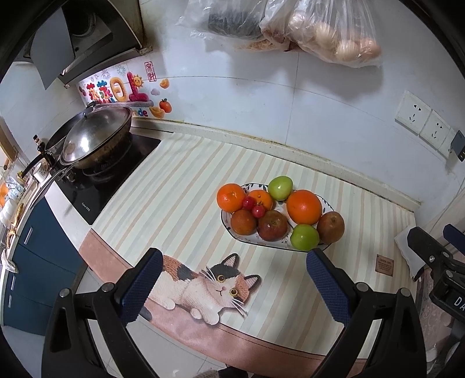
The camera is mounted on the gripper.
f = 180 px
**Question:** If you had to point to where the green fruit near 304,238 isn't, would you point right or left of centre?
**Answer:** left

**Question:** Which way should I slide the picture under the crop box to centre the green fruit near 304,238, right or left?
**Answer:** left

